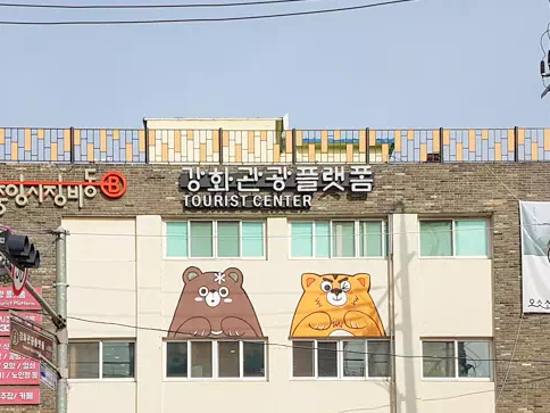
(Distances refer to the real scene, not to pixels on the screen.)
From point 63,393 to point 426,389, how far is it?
38.4 ft

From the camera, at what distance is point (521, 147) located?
1362 inches

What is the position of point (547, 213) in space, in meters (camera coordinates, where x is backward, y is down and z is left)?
(-33.71, 0.19, -7.25)

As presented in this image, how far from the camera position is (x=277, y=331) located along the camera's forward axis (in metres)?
33.2

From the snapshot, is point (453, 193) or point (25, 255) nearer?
point (25, 255)

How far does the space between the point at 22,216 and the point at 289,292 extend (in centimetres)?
734

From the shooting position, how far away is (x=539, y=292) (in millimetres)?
33350

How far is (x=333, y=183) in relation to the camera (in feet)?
110

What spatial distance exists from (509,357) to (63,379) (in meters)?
13.4

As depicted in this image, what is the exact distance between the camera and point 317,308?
33.4m

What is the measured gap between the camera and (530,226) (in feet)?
110

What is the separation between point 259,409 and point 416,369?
13.9 feet

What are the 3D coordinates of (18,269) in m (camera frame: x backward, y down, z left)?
(-20.69, 1.03, 4.22)

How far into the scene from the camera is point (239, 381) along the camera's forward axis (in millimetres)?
32946

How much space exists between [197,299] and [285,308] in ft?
7.75

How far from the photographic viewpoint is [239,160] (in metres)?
34.3

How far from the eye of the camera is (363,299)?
33470 mm

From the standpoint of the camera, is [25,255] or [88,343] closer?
[25,255]

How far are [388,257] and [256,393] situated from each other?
16.6 ft

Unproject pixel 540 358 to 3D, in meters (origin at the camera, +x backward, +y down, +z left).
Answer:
(-33.02, 4.00, -6.97)

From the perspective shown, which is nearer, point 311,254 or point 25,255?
point 25,255
